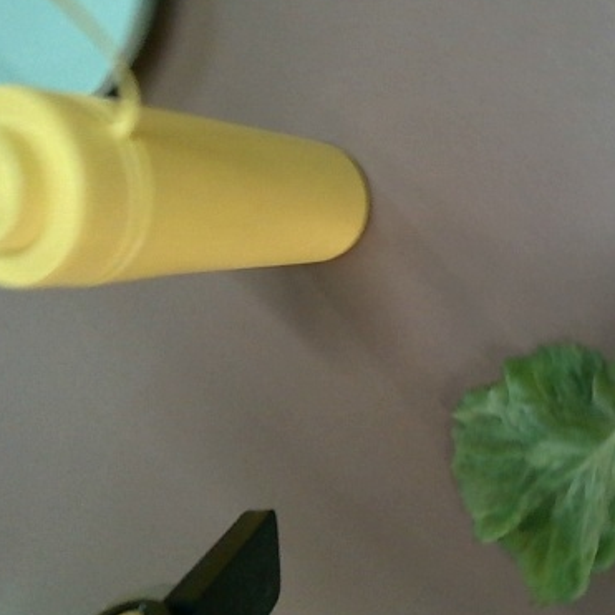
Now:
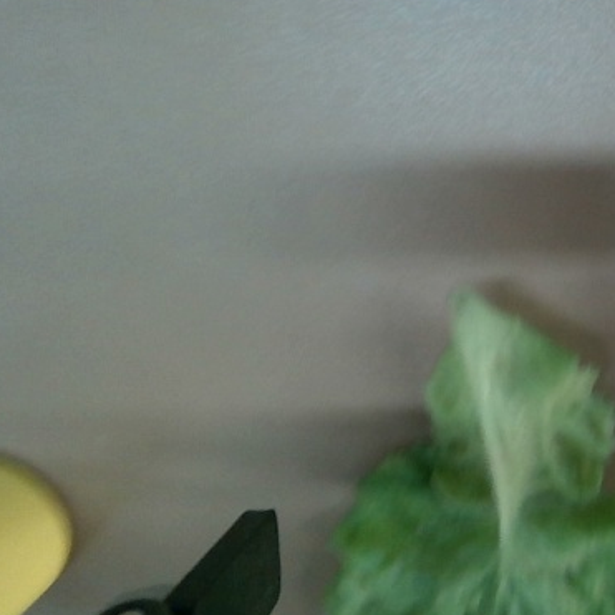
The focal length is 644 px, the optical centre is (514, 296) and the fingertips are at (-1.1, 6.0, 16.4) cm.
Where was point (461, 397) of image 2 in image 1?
out of view
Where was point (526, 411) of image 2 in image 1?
out of view
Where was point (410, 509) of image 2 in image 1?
[561, 384]
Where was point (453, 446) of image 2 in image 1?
out of view
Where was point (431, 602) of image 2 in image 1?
[534, 443]
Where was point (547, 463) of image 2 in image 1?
out of view
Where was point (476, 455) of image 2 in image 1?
out of view
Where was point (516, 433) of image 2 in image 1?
out of view
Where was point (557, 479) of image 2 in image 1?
out of view
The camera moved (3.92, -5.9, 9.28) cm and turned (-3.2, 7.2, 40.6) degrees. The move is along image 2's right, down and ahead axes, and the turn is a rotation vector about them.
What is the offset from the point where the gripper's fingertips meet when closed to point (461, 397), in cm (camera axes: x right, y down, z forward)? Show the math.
Match in image 1: out of view, so can't triangulate
Depth by eye ≈ 20.1 cm
Right of the camera = (x - centre x) * depth / focal length = (461 - 514) * 20.1 / 644 = -1.7 cm
Down from the camera = (y - centre y) * depth / focal length = (397 - 296) * 20.1 / 644 = 3.2 cm
From the fingertips = (right, down, depth) - fingertips = (-1.7, 3.2, 20.1) - (-1.1, 6.0, 16.4) = (-0.6, -2.8, 3.7) cm
Between the fingers? no
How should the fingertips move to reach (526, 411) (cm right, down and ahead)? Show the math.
Match in image 1: out of view, so can't triangulate
Depth by eye ≈ 18.4 cm
Right of the camera = (x - centre x) * depth / focal length = (526 - 514) * 18.4 / 644 = 0.3 cm
Down from the camera = (y - centre y) * depth / focal length = (411 - 296) * 18.4 / 644 = 3.3 cm
From the fingertips = (right, down, depth) - fingertips = (0.3, 3.3, 18.4) - (-1.1, 6.0, 16.4) = (1.4, -2.7, 2.0) cm
Between the fingers? no
